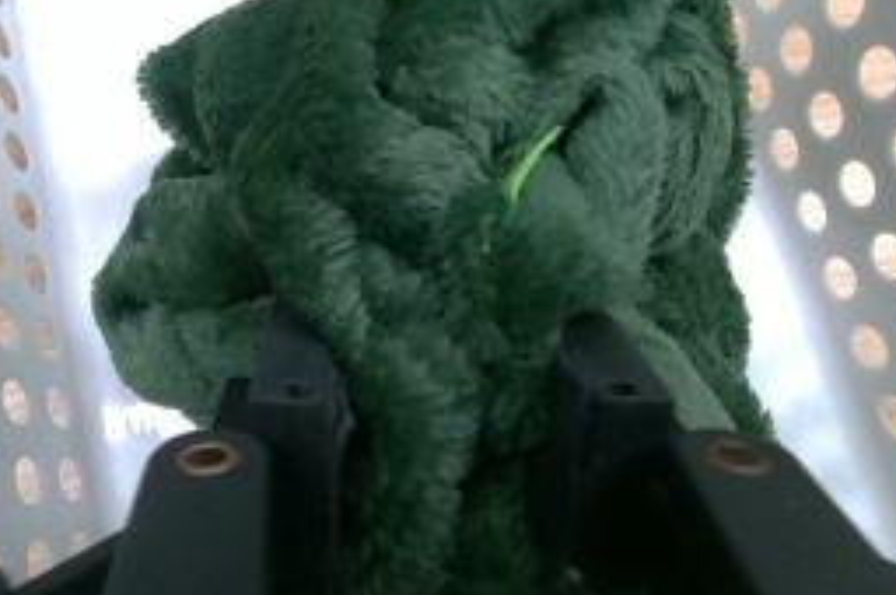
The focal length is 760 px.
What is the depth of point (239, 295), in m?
0.105
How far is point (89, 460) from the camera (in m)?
0.158
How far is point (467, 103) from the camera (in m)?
0.085
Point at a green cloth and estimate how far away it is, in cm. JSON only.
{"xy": [355, 99], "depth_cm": 8.6}
